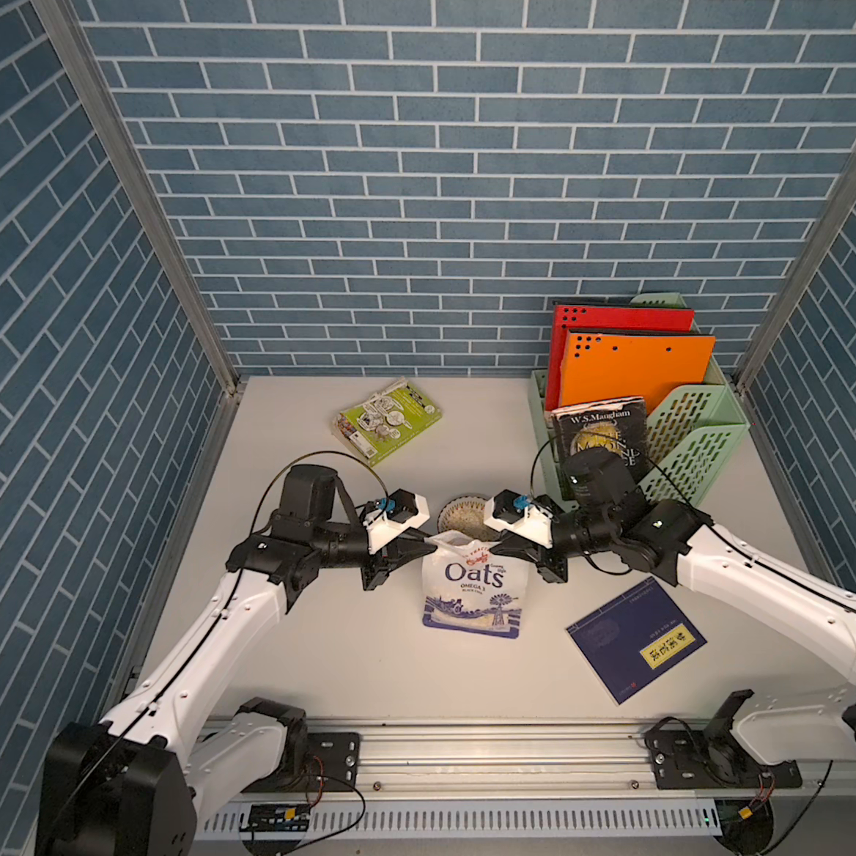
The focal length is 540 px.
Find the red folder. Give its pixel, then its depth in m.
(567, 319), 0.936 m
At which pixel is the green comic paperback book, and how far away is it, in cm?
(373, 426), 110.6 cm
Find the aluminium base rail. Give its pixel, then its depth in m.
(407, 764), 0.764 m
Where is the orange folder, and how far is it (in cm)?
(595, 366), 90.4 cm
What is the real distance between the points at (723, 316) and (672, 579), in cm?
76.0
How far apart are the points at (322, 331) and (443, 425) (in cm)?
33.2
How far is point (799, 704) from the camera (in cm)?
56.6
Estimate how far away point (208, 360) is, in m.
1.19
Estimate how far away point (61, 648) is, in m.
0.75
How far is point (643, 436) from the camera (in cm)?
90.1
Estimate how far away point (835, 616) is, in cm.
46.2
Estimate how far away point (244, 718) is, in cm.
63.3
